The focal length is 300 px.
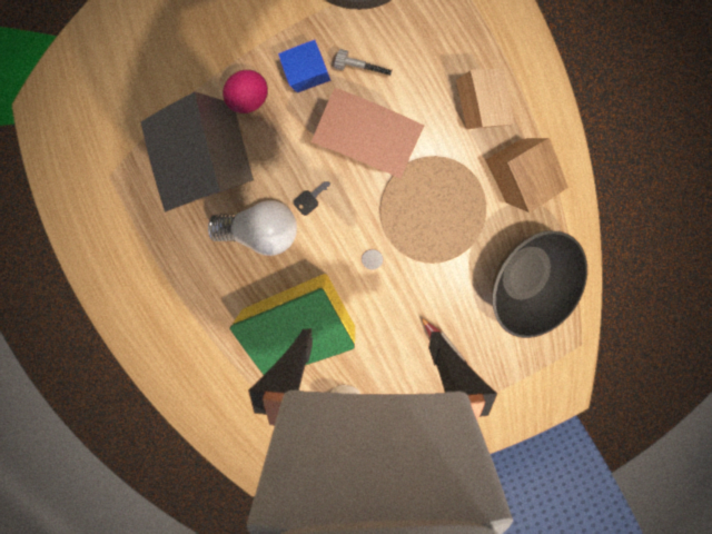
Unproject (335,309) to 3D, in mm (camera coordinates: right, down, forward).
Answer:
(-19, 39, 270)

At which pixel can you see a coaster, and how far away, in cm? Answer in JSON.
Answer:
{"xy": [433, 209], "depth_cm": 26.5}

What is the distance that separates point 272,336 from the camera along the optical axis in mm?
277

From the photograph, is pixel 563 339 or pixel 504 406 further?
pixel 504 406

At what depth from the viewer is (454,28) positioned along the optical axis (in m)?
0.20

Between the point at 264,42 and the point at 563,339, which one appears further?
the point at 563,339

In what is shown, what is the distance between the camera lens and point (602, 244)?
3.979 feet

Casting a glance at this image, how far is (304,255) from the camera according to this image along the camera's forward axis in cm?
28.8

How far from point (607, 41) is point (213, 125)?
1.83m

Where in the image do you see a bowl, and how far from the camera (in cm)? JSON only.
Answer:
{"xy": [539, 284], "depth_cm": 29.1}

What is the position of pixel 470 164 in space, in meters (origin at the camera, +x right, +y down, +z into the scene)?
(0.105, -0.095, 0.252)

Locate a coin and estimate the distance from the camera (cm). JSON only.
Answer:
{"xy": [372, 259], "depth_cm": 28.6}

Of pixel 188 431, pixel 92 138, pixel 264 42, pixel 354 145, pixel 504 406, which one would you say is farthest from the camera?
pixel 188 431

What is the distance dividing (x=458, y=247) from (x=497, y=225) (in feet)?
0.15

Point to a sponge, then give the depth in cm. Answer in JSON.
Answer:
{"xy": [292, 314], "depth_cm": 26.7}

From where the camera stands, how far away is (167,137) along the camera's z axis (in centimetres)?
17.7

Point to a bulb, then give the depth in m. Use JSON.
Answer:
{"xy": [257, 227], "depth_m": 0.230}

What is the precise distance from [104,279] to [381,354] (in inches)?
14.95

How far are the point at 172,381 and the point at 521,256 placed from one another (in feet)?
1.59

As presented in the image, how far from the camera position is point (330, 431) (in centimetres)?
9.4

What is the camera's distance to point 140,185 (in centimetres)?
26.1

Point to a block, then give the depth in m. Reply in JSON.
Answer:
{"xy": [367, 132], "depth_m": 0.187}

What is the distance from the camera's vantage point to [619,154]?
1033 mm
